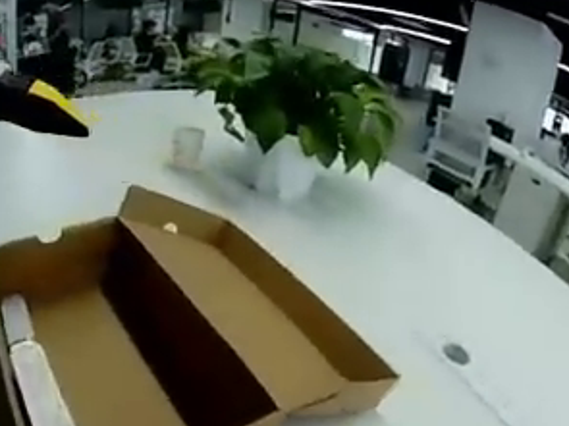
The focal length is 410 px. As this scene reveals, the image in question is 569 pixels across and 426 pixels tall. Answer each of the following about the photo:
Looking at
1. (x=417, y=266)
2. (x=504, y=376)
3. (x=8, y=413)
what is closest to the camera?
(x=8, y=413)

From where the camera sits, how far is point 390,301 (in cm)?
53.9

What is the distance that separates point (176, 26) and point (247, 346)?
21.479 feet

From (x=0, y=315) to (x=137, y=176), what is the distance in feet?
1.540

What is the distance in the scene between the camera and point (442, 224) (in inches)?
34.59

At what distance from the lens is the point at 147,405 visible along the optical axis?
30.1 centimetres

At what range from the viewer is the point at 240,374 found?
263 mm

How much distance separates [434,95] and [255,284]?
18.546ft

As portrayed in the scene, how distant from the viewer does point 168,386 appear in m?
0.324

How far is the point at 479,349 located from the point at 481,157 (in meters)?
2.860

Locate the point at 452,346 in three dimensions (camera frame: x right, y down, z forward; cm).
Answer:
(22.5, 15.5, 48.3)

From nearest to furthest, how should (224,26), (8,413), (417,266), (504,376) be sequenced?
(8,413) → (504,376) → (417,266) → (224,26)

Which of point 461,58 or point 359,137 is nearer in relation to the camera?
point 359,137

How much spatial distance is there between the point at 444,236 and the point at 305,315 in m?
0.514

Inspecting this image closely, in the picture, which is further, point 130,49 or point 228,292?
point 130,49

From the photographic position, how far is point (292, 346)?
380mm

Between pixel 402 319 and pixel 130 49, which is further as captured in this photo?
pixel 130 49

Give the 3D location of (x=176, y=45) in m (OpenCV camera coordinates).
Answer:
(-1.432, -2.613, 5.659)

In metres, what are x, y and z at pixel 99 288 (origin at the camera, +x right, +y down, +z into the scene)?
(-0.210, 0.080, 0.425)

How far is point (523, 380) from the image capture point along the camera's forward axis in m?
0.457

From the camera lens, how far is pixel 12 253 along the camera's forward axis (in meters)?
0.342

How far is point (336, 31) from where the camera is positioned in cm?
615.5

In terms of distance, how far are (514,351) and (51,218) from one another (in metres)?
0.729
